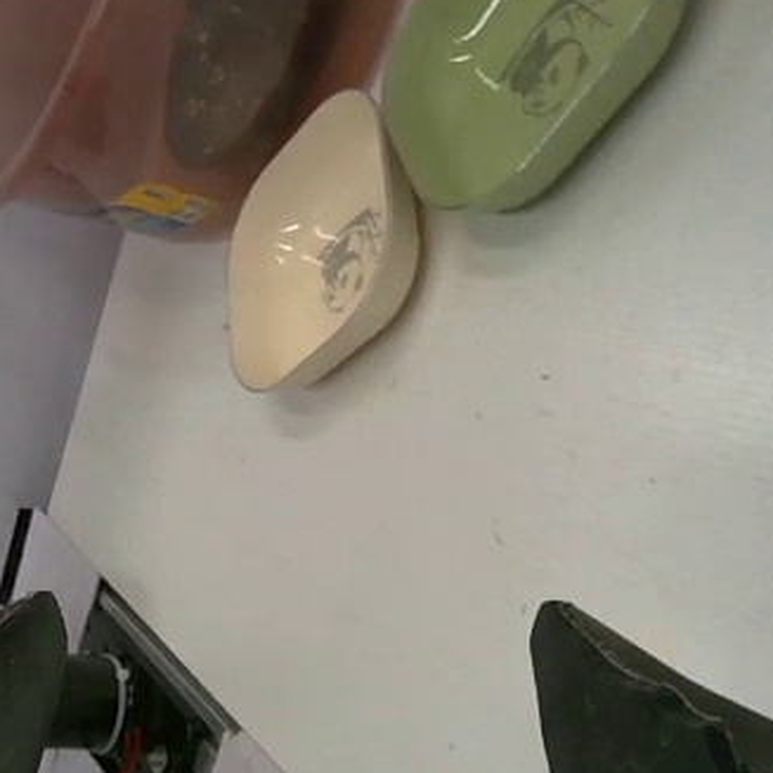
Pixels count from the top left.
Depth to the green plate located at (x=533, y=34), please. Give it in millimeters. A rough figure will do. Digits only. 411
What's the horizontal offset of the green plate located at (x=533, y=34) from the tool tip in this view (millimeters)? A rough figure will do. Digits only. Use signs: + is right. 92
